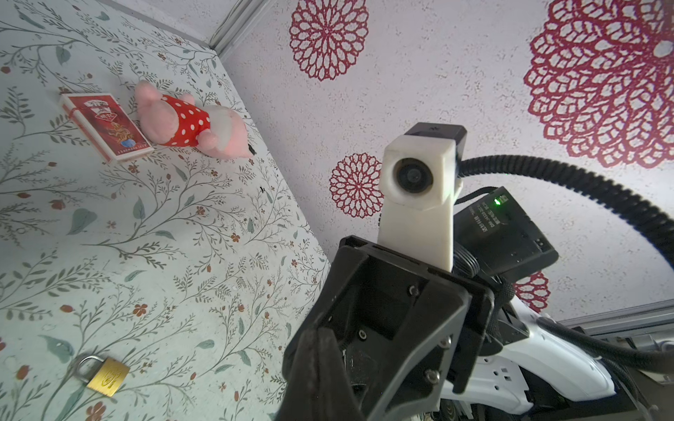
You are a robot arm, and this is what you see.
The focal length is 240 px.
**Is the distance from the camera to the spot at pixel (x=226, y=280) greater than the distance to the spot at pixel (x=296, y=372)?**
yes

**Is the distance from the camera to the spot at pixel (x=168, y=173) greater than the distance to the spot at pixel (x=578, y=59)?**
no

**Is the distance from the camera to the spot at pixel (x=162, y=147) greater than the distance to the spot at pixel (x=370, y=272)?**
yes

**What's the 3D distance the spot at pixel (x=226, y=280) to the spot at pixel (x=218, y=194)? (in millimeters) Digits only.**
152

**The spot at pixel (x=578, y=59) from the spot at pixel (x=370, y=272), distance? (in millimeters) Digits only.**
609

